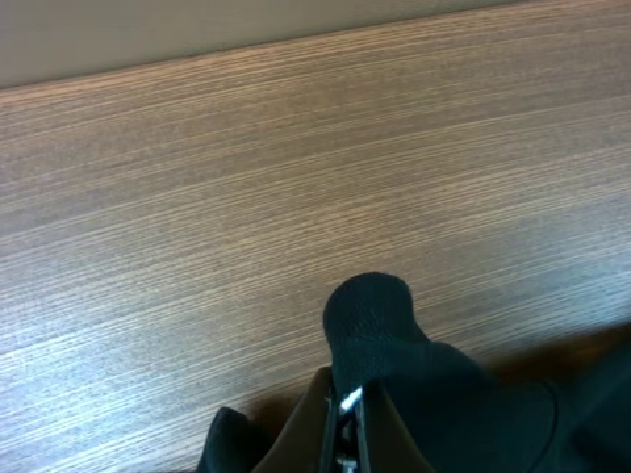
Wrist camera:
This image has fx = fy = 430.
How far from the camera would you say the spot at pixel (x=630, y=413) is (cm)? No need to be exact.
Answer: 23 cm
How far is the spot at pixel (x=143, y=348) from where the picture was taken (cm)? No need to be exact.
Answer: 27 cm
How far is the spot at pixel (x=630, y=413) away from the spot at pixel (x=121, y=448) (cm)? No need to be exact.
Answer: 30 cm
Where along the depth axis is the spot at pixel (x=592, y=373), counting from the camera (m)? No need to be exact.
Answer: 0.24 m
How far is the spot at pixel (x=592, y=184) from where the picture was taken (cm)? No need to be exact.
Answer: 30 cm
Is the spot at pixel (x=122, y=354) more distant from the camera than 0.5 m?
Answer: no
